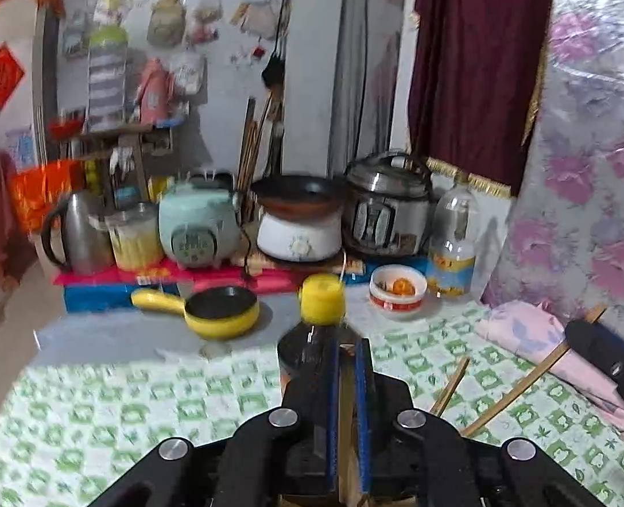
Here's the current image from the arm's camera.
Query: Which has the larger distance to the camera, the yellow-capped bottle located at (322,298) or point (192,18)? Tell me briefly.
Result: That would be point (192,18).
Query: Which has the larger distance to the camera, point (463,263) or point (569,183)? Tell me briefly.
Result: That would be point (463,263).
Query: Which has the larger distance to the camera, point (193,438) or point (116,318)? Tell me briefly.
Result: That would be point (116,318).
